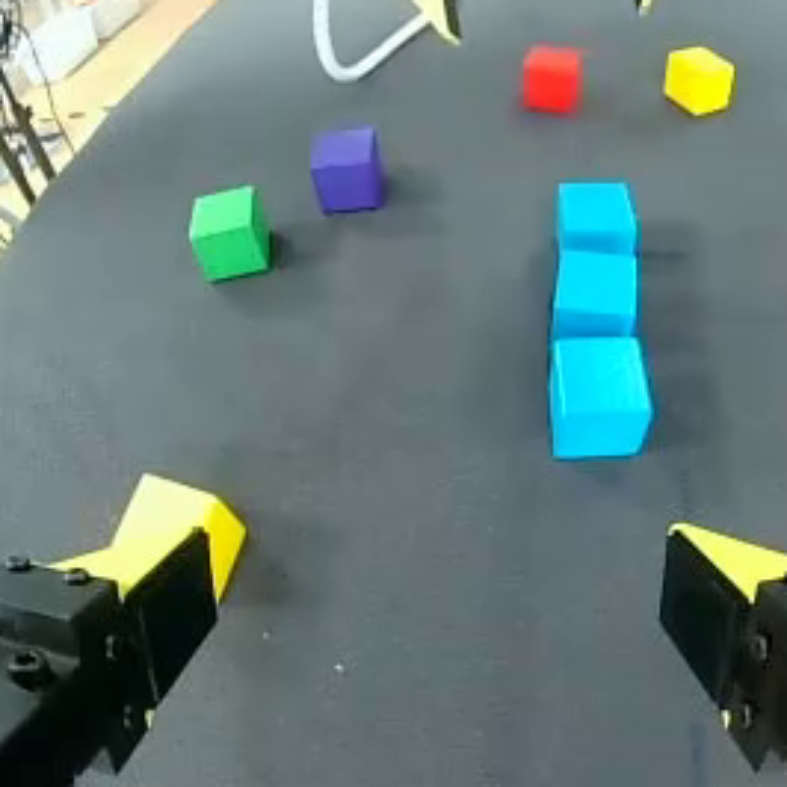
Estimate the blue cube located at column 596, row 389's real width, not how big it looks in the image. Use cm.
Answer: 3.2 centimetres
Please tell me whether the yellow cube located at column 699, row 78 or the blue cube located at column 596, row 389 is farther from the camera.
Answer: The yellow cube
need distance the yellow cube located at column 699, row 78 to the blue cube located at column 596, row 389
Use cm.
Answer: 23.9 centimetres
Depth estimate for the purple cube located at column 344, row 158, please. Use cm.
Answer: 28.9 centimetres
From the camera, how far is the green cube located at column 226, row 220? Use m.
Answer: 0.266 metres
